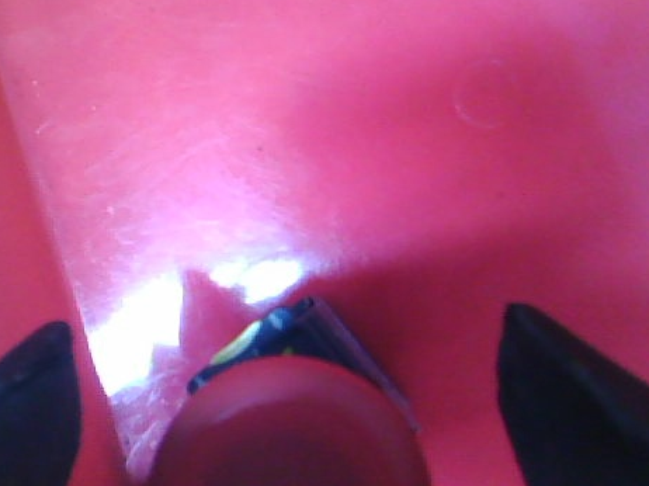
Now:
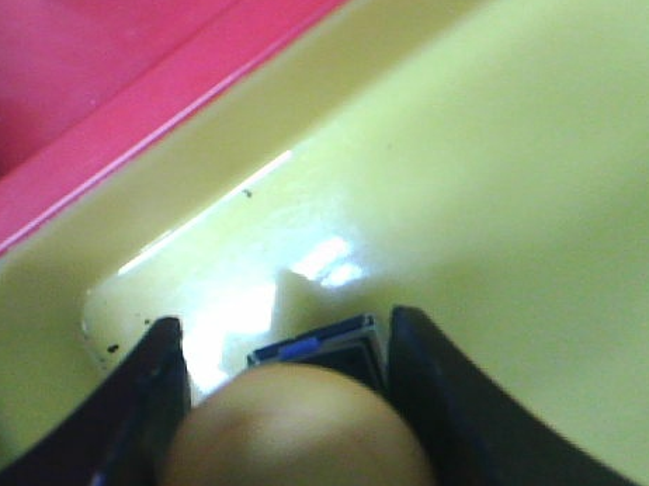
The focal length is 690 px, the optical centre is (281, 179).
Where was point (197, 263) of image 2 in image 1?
out of view
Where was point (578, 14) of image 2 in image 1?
out of view
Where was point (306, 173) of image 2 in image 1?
out of view
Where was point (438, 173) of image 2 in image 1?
out of view
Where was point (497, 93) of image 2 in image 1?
out of view
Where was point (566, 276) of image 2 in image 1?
out of view
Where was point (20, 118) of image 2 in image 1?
out of view
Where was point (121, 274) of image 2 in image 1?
out of view
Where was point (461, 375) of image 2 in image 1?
on the gripper
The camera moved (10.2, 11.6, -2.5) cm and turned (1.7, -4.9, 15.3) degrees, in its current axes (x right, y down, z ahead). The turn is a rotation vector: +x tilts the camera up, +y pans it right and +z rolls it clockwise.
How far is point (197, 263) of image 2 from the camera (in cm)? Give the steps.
Match in image 1: out of view, so can't triangulate
Estimated depth ≈ 17.3 cm
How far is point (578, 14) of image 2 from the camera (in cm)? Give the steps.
Match in image 1: out of view, so can't triangulate
Estimated depth ≈ 16.1 cm
